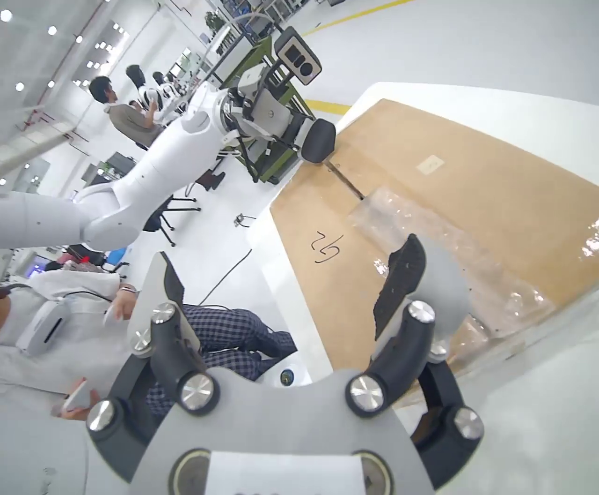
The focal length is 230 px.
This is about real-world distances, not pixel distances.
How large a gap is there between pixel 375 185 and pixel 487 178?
0.334 feet

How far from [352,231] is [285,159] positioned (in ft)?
5.756

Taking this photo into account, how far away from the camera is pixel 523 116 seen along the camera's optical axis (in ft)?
1.032

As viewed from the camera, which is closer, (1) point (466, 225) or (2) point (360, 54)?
(1) point (466, 225)

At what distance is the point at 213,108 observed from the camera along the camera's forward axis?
0.340 meters

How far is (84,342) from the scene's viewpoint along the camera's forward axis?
0.657m

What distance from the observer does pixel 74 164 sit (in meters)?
4.326

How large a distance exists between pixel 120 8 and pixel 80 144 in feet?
9.557

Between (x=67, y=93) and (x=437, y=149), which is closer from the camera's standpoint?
(x=437, y=149)

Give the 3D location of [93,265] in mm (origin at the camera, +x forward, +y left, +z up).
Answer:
(3104, 2828, -347)

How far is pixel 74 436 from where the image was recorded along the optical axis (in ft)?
0.756

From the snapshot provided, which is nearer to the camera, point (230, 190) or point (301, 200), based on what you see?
point (301, 200)

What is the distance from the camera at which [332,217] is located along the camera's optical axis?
0.275 m

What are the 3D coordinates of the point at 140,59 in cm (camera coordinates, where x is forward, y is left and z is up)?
(439.4, 315.5, 382.9)

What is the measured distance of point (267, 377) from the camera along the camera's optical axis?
755 mm

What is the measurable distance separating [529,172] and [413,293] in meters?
0.180

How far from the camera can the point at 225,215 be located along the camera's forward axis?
7.870ft
